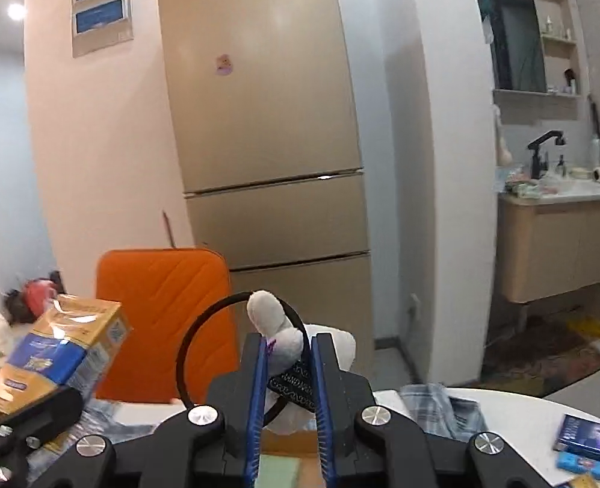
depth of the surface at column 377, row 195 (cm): 161
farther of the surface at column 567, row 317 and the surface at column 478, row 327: surface at column 567, row 317
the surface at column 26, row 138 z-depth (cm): 266
